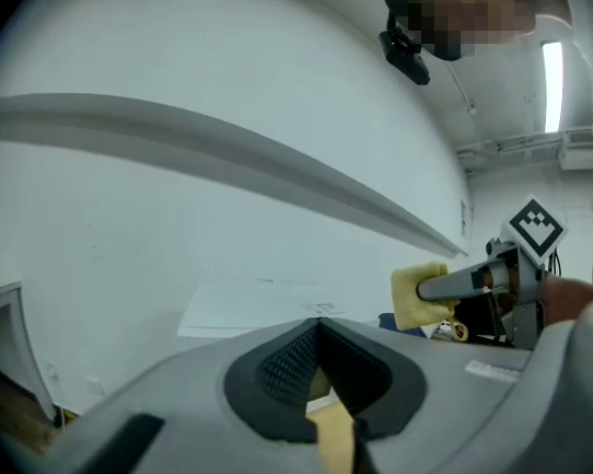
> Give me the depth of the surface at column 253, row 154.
about 660mm
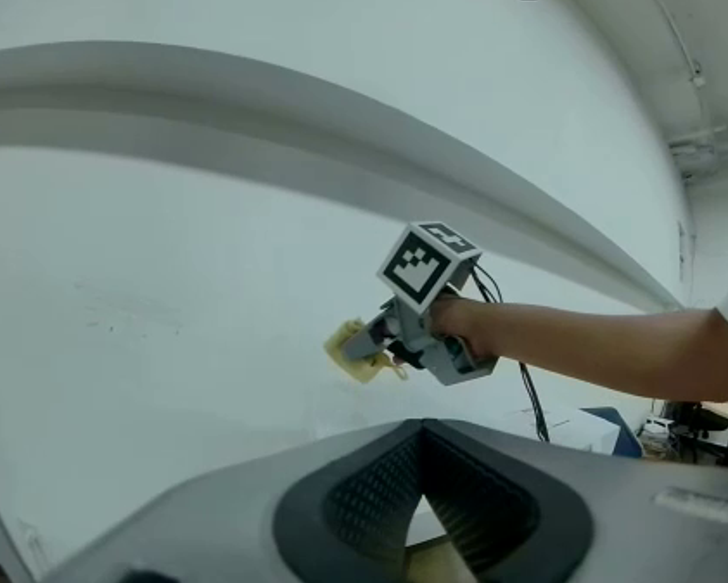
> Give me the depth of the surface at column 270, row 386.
about 527mm
